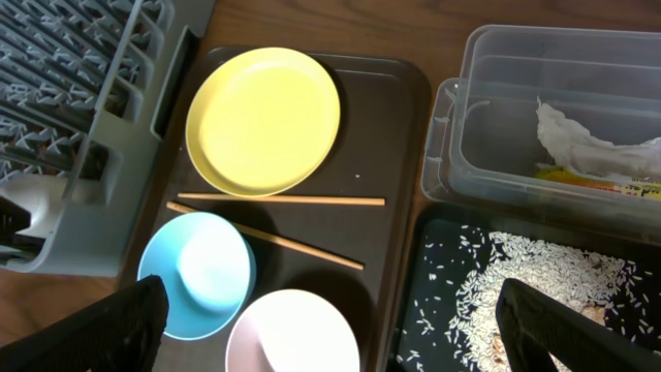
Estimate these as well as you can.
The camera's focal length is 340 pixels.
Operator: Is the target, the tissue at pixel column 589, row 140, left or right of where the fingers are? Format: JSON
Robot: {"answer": "right"}
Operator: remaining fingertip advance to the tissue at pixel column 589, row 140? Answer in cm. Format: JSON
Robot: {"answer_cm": 23.3}
